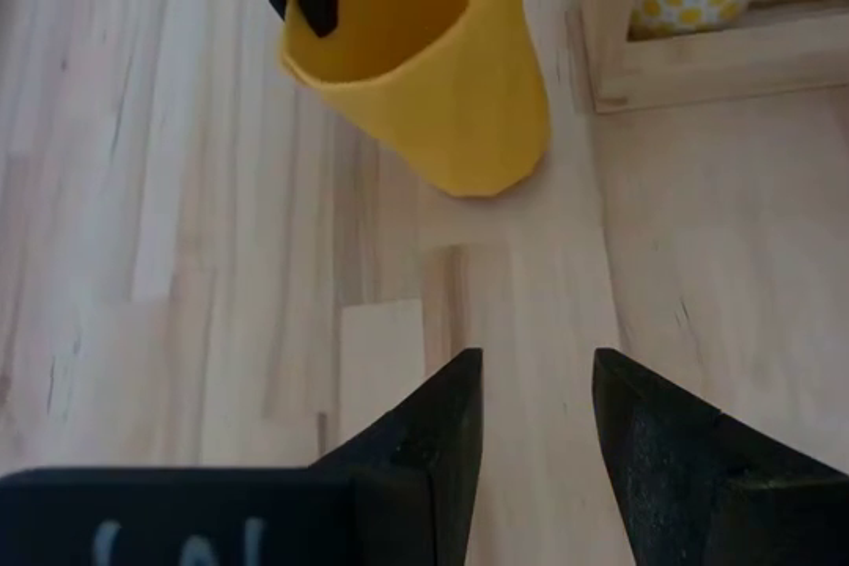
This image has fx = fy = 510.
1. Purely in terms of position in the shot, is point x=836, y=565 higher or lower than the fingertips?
lower
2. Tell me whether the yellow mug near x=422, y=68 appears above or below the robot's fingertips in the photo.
above
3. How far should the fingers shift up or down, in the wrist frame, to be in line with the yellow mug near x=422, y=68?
up by 7 cm
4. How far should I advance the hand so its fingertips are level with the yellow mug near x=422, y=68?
around 9 cm
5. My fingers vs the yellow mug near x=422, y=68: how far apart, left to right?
left by 4 cm
